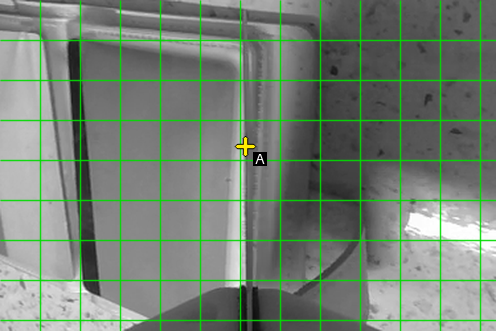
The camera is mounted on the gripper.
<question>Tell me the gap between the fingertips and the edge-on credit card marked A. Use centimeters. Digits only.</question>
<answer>4.5</answer>
